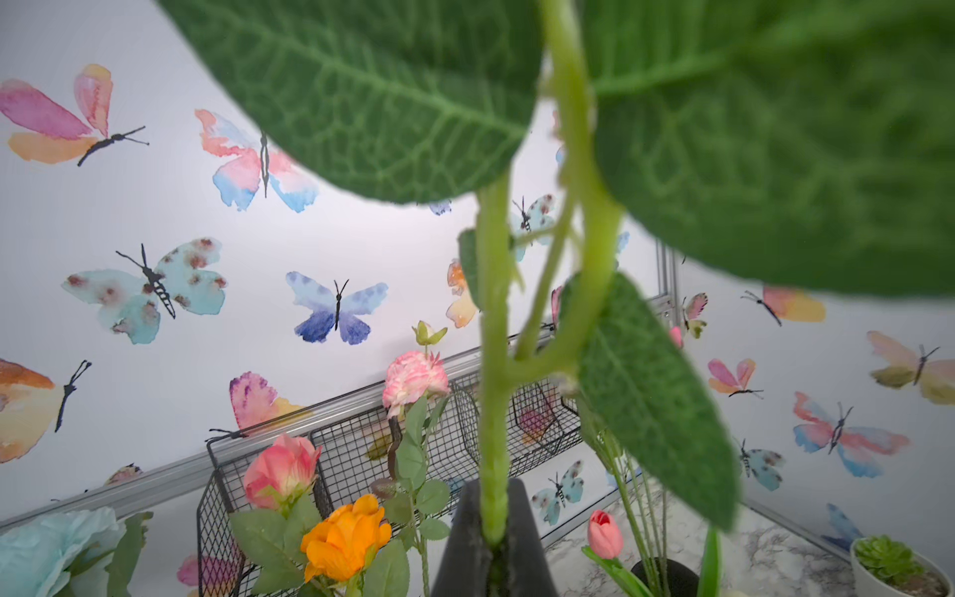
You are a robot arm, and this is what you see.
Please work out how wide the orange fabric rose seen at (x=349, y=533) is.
Around 5.1 centimetres
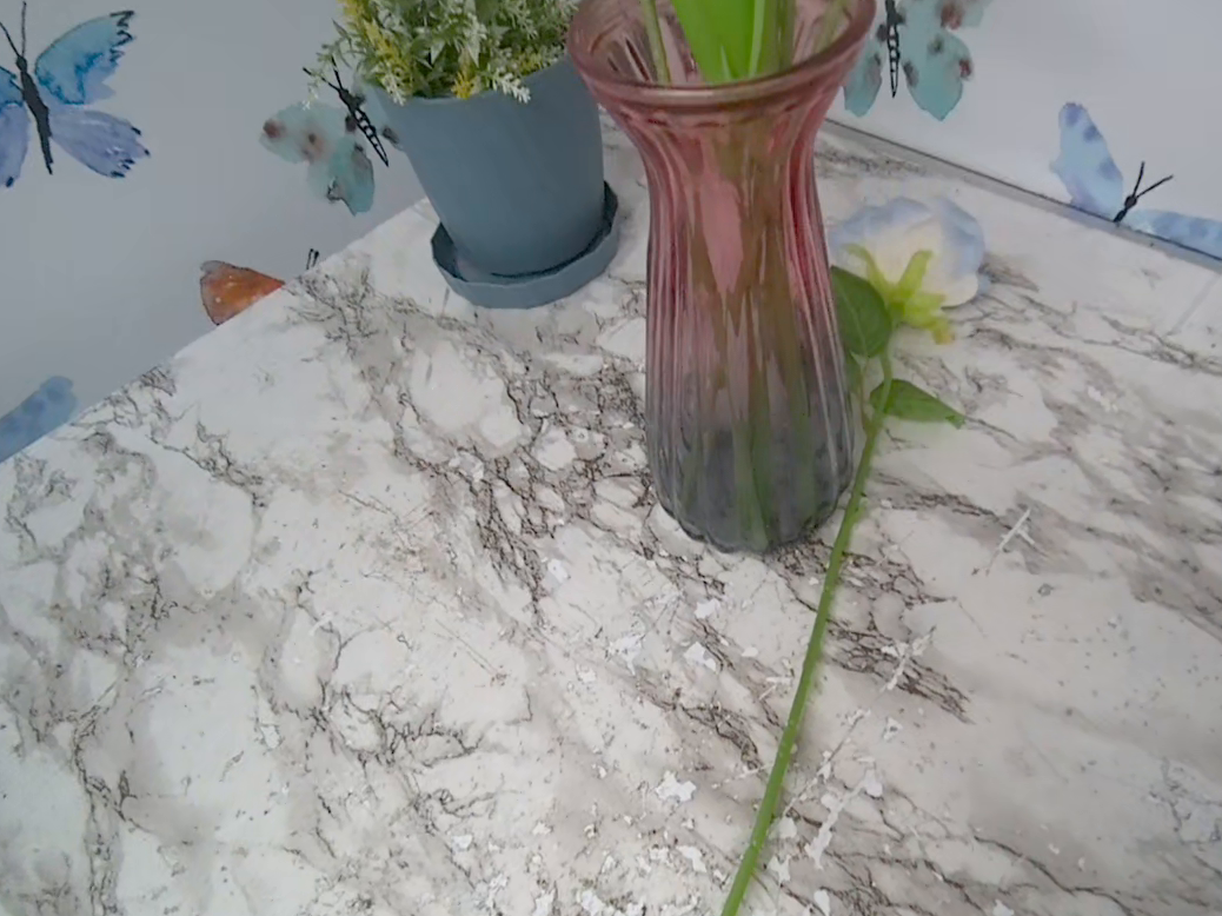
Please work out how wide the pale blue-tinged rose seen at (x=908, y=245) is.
Around 7.6 centimetres
